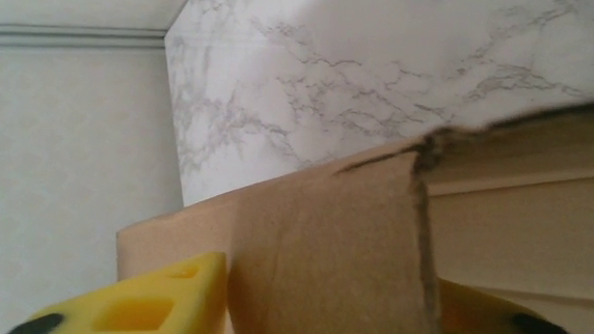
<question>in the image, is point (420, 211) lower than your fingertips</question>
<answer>No.</answer>
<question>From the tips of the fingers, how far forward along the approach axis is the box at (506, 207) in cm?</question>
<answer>The box lies ahead of the gripper tips, along the gripper axis, by 9.2 centimetres.</answer>
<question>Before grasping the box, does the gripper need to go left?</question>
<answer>no</answer>
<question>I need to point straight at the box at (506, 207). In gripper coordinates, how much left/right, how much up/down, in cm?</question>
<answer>In the tool frame, pointing the fingers straight at the box at (506, 207) calls for a shift of 10.5 centimetres to the right and 5.1 centimetres down.</answer>
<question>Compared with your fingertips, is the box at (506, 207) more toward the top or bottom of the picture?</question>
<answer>The box at (506, 207) is nearer the top of the picture than the fingertips.</answer>
